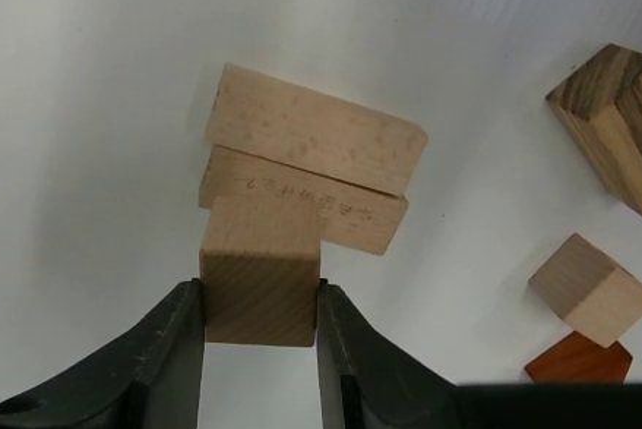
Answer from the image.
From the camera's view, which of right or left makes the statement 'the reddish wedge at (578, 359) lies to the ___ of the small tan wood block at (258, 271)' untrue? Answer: left
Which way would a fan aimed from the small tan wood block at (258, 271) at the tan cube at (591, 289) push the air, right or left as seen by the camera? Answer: right
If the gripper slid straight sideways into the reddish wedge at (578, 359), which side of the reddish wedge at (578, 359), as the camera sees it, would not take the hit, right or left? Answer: right
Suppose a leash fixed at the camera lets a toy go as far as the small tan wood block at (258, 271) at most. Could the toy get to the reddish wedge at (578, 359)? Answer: no
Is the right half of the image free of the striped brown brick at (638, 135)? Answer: no
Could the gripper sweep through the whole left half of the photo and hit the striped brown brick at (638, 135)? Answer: no
